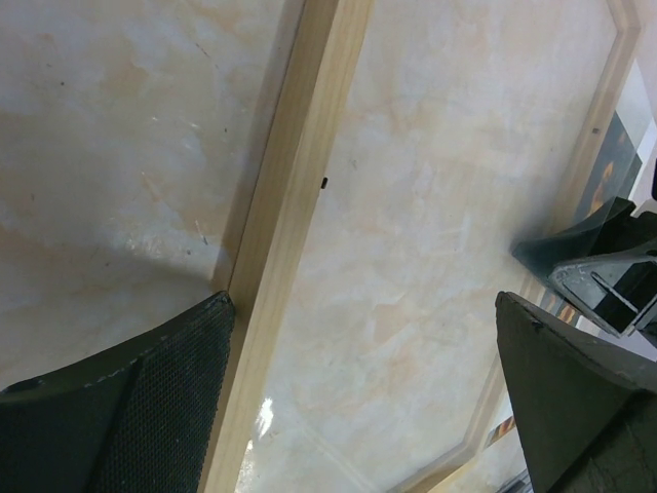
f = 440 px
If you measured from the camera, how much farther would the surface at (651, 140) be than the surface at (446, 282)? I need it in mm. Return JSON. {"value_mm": 298}
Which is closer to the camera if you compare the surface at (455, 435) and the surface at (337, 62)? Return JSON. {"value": "surface at (337, 62)"}
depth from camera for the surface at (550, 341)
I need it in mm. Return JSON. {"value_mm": 101}
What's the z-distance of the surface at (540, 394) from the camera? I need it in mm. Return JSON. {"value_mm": 107}
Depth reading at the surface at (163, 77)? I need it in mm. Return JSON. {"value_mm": 121}
